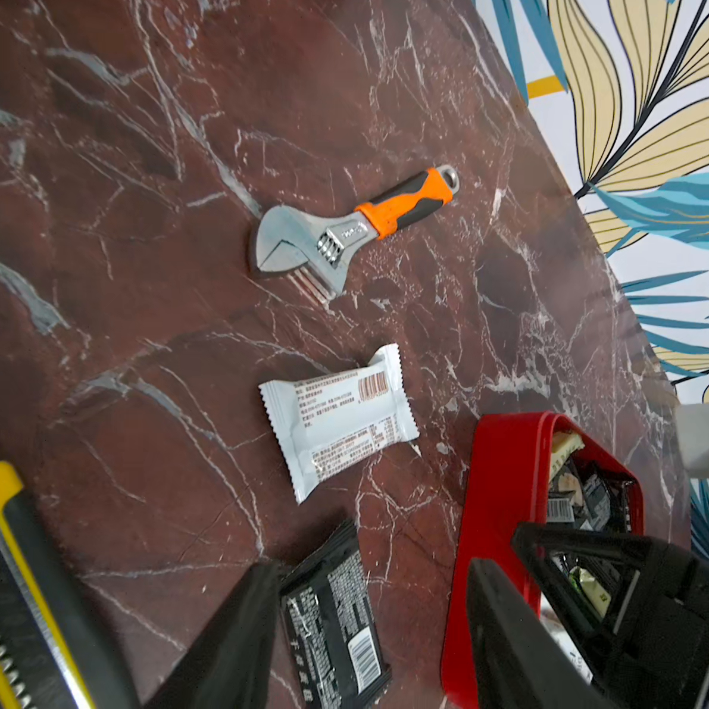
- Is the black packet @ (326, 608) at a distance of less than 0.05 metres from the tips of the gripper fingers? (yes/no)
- no
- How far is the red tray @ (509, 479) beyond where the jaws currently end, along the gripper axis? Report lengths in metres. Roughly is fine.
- That'd be 0.14 metres.
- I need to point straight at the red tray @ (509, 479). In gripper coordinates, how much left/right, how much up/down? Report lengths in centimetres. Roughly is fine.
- To center the red tray @ (509, 479) on the tool axis, the gripper moves 9 centimetres to the right and 11 centimetres down.
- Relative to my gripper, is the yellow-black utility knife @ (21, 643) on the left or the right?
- Left.
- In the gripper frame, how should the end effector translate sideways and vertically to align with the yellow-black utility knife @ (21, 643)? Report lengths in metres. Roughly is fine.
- It's 0.11 metres to the left and 0.04 metres down in the gripper's frame.
